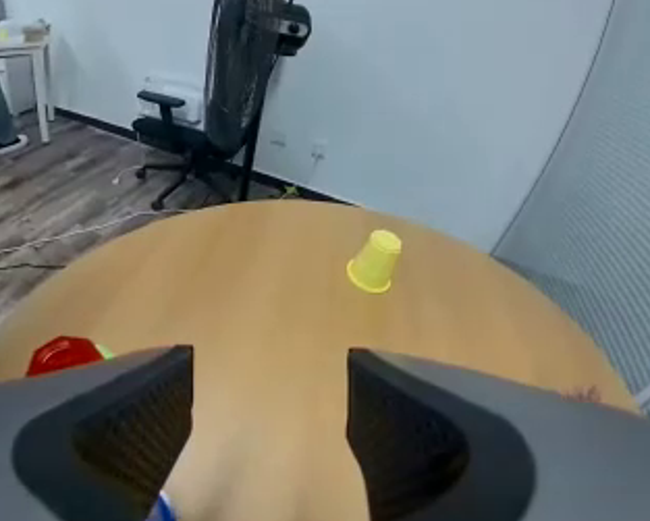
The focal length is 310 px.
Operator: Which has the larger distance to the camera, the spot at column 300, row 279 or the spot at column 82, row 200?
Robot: The spot at column 82, row 200
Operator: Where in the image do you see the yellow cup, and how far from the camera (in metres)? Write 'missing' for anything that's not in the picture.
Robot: column 374, row 262, 0.47 m
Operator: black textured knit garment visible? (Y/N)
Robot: N
